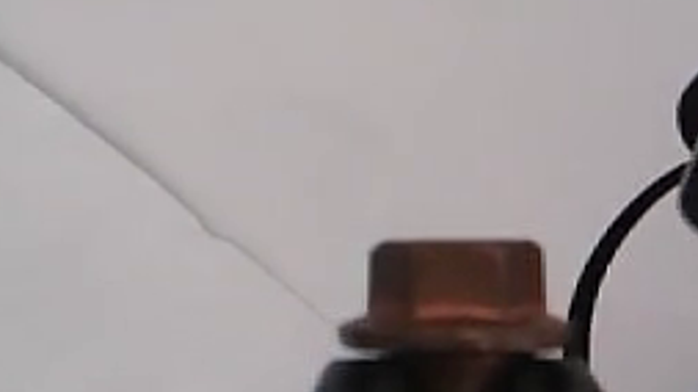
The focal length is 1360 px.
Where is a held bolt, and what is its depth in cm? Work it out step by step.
Pixel: (445, 291)
Edges: (368, 296), (544, 296)
Span in pixels = 544 - 368 = 176 px
Actual span ≈ 1.5 cm
Distance = focal length * actual span / span in pixels = 1360 * 1.5 / 176 = 11.6 cm
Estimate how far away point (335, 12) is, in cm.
67.1
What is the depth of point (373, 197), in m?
0.701
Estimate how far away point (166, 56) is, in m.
0.701
